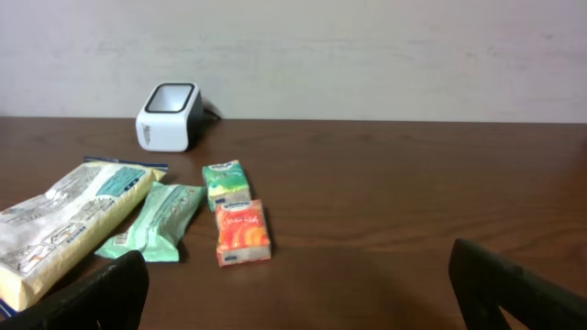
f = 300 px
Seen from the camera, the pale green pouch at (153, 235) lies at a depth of twenty-nine centimetres.
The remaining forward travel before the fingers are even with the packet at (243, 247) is sixteen centimetres.
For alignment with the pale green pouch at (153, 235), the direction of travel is left.
